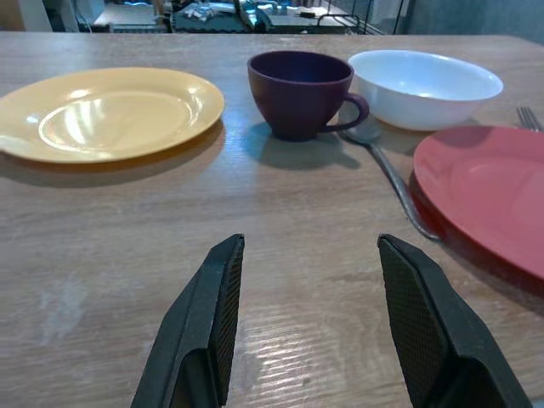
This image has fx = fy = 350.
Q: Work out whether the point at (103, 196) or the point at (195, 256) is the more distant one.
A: point at (103, 196)
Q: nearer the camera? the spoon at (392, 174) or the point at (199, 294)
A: point at (199, 294)
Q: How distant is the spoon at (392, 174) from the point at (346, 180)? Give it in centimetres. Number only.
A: 4.0
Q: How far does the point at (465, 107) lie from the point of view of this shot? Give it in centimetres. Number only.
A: 30.1
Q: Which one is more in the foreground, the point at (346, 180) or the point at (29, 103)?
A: point at (346, 180)
